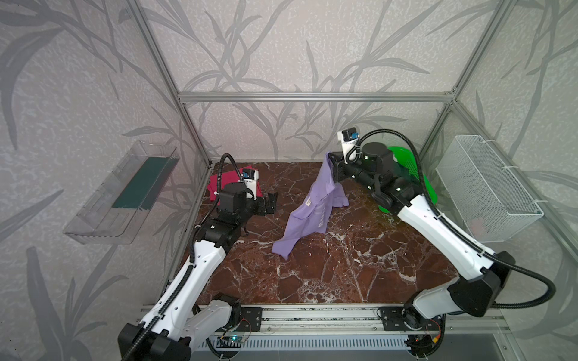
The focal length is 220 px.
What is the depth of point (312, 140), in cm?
118.8
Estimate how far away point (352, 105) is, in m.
1.04
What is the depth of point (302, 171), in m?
1.20
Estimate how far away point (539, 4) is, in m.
0.64
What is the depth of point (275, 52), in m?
0.85
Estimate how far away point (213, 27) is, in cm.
79.1
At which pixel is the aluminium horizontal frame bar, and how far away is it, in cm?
(181, 96), 96.1 cm
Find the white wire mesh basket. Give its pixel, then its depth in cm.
(489, 210), 79.1 cm
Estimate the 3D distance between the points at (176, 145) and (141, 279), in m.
0.56
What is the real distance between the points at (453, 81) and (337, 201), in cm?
71.2
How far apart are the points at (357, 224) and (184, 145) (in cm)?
89.5
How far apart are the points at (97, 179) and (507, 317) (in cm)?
136.1
